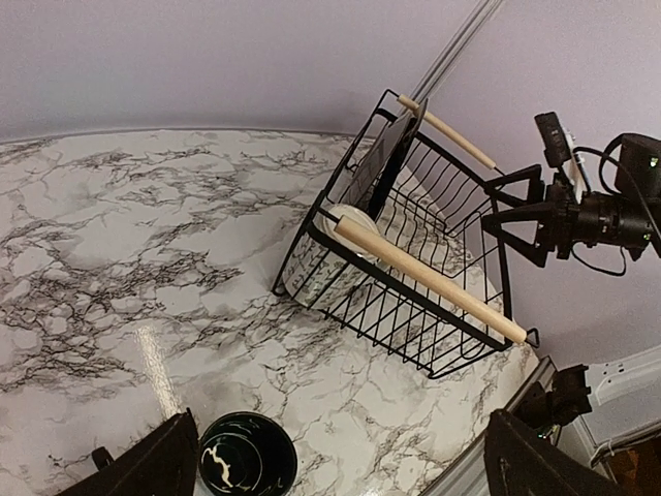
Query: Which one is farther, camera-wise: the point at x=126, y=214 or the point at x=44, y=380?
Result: Ranking the point at x=126, y=214 and the point at x=44, y=380 by depth, the farther comes out as the point at x=126, y=214.
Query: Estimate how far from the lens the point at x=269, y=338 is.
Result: The estimated depth of the point at x=269, y=338 from the camera is 42.9 cm.
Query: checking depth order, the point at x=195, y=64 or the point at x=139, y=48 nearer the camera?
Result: Weighing the point at x=195, y=64 against the point at x=139, y=48 for camera distance, the nearer is the point at x=139, y=48.
